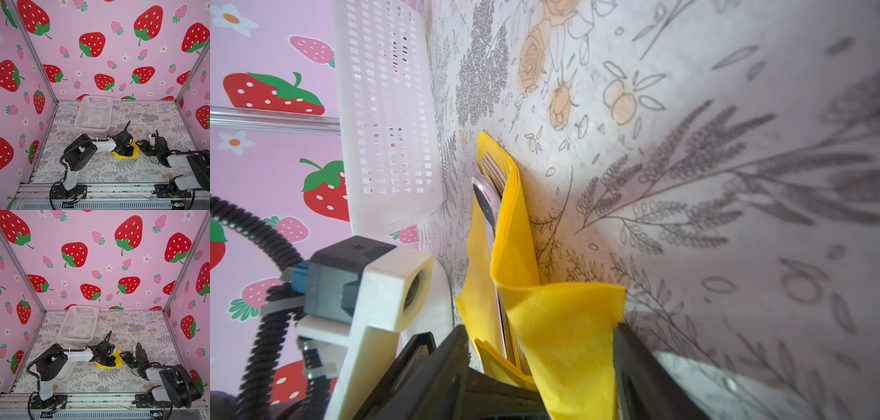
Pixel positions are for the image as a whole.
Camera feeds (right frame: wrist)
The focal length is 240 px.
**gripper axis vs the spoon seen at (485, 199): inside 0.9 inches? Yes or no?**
No.

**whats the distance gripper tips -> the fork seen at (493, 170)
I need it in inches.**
~4.4 inches.

